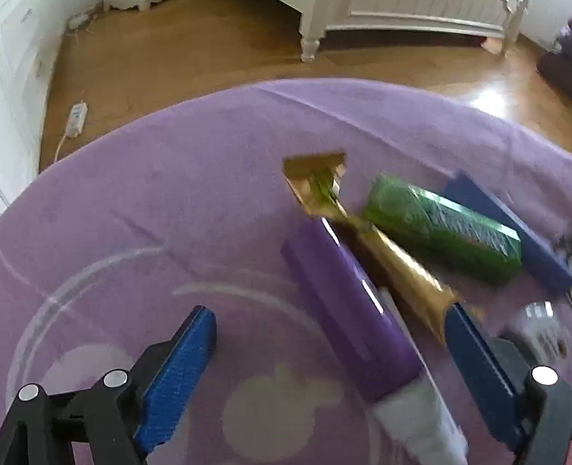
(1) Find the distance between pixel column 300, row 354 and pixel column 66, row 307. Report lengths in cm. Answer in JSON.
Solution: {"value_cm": 9.4}
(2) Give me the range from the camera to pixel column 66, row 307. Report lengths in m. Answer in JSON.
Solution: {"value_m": 0.112}
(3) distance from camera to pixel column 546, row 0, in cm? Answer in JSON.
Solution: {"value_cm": 193.9}
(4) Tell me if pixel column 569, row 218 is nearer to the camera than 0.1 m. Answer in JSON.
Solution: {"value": false}
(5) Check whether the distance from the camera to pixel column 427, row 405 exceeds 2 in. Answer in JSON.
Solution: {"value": true}
